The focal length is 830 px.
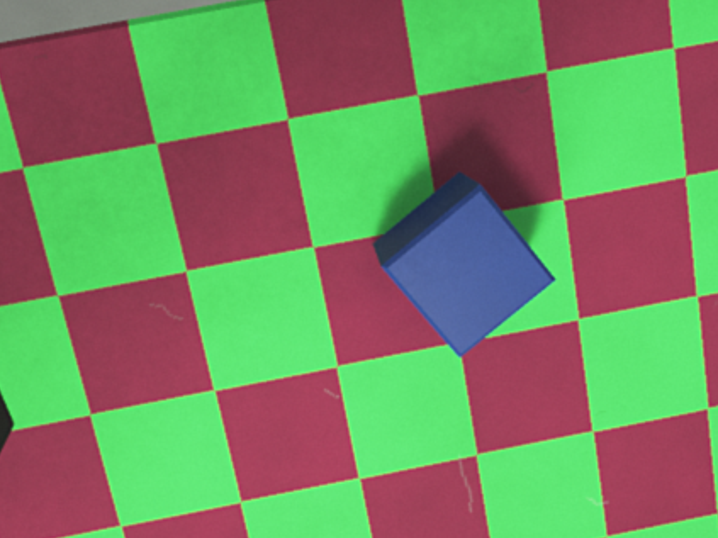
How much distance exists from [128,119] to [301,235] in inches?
2.40

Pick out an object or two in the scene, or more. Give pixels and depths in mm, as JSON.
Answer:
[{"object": "cube", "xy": [462, 263], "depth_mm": 222}]

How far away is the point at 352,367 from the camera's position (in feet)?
0.864

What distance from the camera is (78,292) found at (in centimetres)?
25.3

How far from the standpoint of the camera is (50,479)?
0.266 metres

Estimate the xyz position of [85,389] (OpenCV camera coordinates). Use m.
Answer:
(-0.085, 0.038, 0.260)

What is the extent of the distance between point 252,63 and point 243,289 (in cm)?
6.8

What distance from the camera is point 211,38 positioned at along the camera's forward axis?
0.239 metres

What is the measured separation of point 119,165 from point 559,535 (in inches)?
7.40

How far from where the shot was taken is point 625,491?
27.9 cm

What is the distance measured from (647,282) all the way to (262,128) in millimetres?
131

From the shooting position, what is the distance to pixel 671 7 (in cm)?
24.4

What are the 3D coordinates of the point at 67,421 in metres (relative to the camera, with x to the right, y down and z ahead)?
(-0.092, 0.048, 0.262)

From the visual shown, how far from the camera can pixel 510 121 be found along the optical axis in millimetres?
249

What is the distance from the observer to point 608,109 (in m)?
0.250
